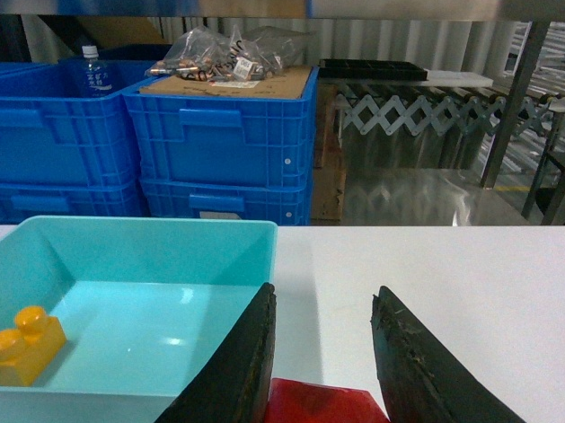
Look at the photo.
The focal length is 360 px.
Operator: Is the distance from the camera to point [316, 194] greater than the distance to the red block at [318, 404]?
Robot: yep
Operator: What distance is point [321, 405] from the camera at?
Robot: 7.9 centimetres
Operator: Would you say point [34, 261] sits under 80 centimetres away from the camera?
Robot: yep
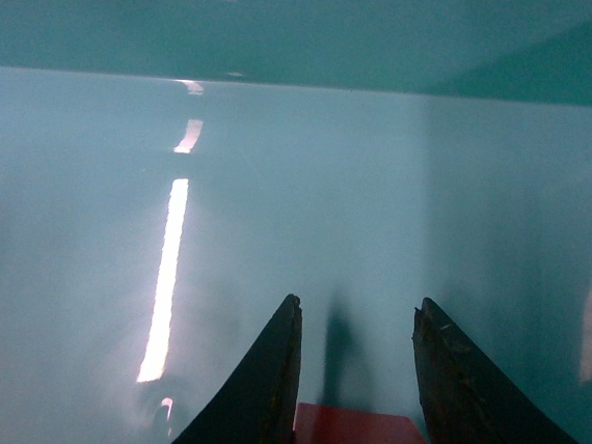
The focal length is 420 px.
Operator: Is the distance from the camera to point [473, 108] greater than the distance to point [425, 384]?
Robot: yep
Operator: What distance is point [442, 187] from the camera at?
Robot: 12.3 centimetres
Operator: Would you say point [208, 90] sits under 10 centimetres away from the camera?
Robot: nope
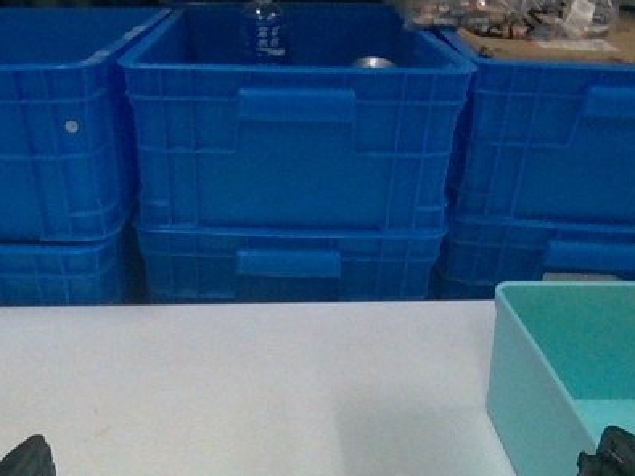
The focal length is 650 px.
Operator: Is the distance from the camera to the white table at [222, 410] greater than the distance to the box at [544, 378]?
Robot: yep
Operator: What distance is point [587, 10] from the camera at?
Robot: 82.8 centimetres
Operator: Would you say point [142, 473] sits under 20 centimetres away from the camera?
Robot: nope
